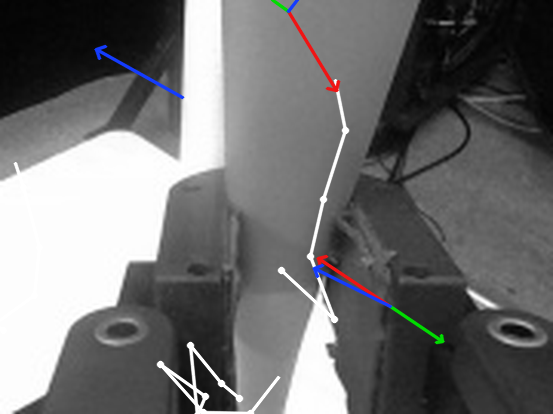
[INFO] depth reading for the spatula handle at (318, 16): 7 cm
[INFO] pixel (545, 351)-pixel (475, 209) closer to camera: pixel (545, 351)
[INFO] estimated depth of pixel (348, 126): 8 cm
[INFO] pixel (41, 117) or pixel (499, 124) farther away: pixel (499, 124)
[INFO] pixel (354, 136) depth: 8 cm
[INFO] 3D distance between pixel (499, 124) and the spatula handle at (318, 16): 201 cm
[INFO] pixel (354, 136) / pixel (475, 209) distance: 164 cm
